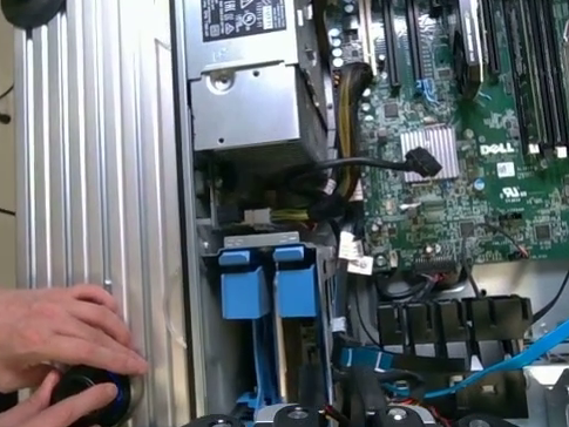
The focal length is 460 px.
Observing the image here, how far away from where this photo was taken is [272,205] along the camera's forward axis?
404 mm

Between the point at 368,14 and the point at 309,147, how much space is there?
17.4cm

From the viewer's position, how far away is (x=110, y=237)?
1.542ft

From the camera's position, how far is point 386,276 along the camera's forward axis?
1.291ft

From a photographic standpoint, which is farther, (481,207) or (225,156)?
(481,207)

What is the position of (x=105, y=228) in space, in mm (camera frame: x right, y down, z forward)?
(-182, 15, 475)

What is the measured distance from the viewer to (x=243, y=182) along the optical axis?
1.067ft

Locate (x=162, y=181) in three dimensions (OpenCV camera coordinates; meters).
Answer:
(-0.121, -0.032, 0.464)

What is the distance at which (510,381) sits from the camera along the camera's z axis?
0.290 metres

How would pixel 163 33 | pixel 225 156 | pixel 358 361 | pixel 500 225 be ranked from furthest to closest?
1. pixel 163 33
2. pixel 500 225
3. pixel 225 156
4. pixel 358 361

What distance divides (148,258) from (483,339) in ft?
1.029

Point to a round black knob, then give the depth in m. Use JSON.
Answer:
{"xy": [108, 415], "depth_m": 0.416}

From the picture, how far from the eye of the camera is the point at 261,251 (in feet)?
0.909

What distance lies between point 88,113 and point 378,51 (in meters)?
0.301

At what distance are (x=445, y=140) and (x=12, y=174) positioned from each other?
1.517 metres

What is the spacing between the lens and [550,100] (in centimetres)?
36.4

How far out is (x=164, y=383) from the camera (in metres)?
0.448

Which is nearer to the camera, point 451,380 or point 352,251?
point 451,380
